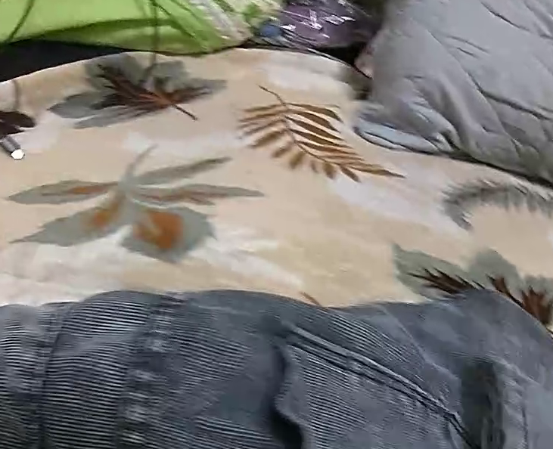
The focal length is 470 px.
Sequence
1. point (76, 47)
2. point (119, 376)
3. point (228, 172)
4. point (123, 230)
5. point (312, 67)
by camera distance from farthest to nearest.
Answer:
point (312, 67)
point (76, 47)
point (228, 172)
point (123, 230)
point (119, 376)

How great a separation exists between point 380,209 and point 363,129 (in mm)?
145

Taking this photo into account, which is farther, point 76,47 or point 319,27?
point 319,27

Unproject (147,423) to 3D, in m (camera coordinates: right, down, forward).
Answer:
(-0.043, 0.063, 0.138)

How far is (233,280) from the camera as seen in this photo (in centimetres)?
25.5

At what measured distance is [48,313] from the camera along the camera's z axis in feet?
0.538

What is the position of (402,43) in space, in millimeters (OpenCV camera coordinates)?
(127, -202, 464)

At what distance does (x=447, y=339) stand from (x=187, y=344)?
131mm

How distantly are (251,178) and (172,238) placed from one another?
0.095 meters

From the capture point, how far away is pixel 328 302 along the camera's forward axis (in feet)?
0.853

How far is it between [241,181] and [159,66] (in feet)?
0.721

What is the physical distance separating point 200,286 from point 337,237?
10.8cm

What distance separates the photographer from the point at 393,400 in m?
0.178

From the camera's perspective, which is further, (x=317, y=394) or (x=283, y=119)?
(x=283, y=119)

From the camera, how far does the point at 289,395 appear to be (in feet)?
0.520

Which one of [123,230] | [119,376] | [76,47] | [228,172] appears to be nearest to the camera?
[119,376]

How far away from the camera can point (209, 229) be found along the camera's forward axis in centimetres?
29.0

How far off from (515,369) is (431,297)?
87 millimetres

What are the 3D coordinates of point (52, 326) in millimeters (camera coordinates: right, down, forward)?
(-85, 33, 157)

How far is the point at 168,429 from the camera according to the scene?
0.138 metres

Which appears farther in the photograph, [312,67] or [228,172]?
[312,67]

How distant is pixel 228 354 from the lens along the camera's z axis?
16.2cm

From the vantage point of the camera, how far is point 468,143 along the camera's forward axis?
0.456 meters
